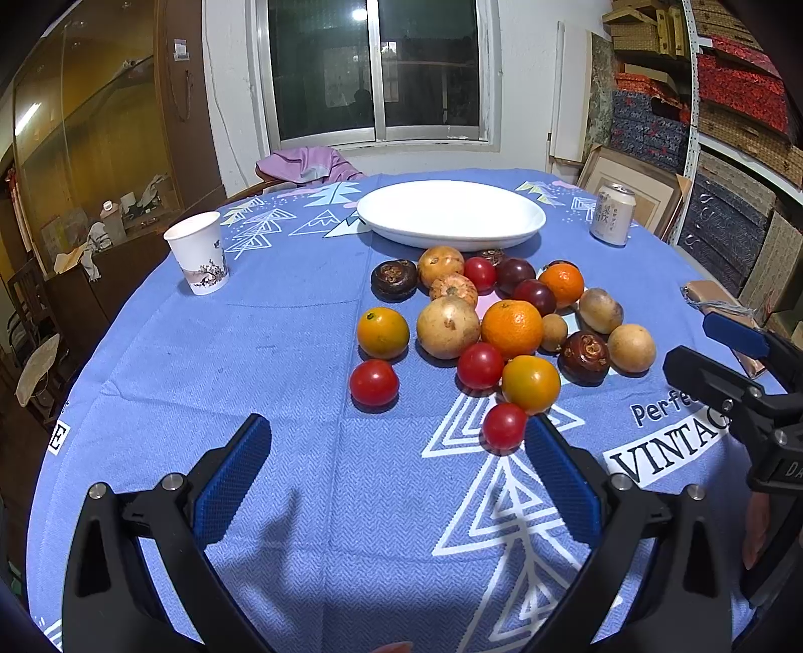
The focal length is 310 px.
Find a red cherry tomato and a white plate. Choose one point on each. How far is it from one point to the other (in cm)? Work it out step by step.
Red cherry tomato: pixel (481, 365), depth ≈ 19.1 cm
White plate: pixel (466, 216), depth ≈ 42.9 cm
Difference in the image plane ≈ 19.8 cm
Depth difference = 42.9 - 19.1 = 23.8 cm
Total distance = √(difference in the image plane² + depth difference²) = √(19.8² + 23.8²) = 31.0 cm
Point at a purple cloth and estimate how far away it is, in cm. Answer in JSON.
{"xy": [310, 166], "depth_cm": 103.1}
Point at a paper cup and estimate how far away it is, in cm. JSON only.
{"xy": [193, 241], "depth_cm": 27.3}
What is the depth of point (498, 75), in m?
1.058
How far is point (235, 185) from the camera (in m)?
1.264
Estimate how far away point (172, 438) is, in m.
0.172
